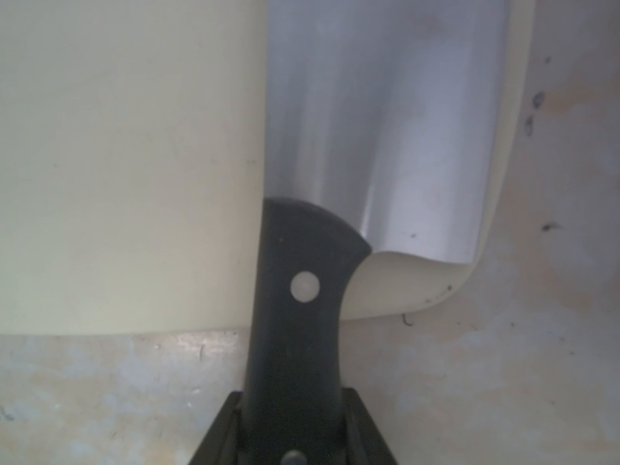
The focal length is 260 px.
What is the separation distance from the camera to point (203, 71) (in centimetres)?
7.9

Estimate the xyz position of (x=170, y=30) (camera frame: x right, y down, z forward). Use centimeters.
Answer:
(-4.2, -5.7, 7.7)

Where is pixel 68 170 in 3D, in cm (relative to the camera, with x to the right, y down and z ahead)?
(-8.2, -1.9, 8.1)

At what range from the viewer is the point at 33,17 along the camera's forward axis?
0.075 meters

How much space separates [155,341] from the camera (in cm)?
9.1

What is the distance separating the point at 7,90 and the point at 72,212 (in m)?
0.041

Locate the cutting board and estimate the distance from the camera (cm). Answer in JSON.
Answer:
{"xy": [80, 160], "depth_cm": 8.1}

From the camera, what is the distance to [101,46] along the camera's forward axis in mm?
77

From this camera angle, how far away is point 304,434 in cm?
7.2

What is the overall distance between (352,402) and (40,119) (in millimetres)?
133

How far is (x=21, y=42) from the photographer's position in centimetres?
7.6

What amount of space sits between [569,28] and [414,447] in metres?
0.132

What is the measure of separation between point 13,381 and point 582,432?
0.700 feet

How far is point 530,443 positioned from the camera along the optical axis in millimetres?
97

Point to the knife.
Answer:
(382, 120)

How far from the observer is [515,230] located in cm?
8.9
